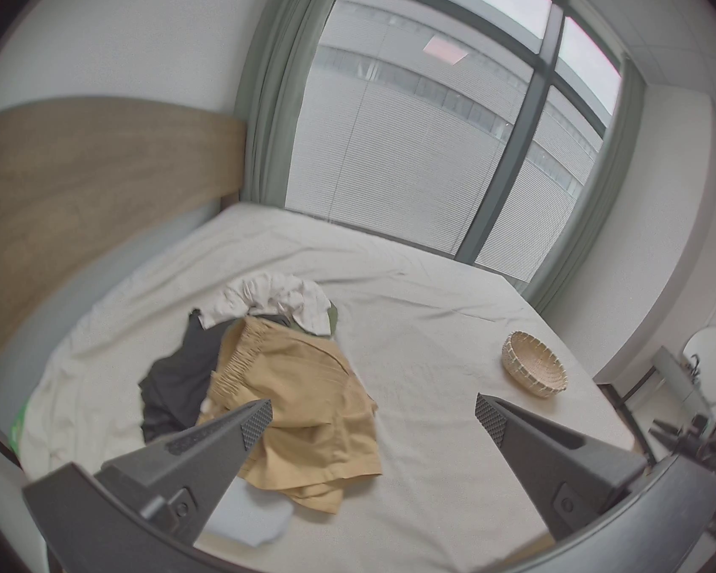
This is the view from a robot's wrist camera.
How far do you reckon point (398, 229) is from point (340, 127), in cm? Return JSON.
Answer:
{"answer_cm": 74.4}
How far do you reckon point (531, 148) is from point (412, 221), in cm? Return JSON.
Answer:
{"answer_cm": 101.1}
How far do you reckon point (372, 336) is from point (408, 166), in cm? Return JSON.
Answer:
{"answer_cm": 113.9}
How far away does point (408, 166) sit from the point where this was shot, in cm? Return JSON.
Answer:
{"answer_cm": 125.0}
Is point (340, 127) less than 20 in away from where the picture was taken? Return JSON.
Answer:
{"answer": false}
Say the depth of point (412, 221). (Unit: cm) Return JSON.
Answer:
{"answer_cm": 143.1}
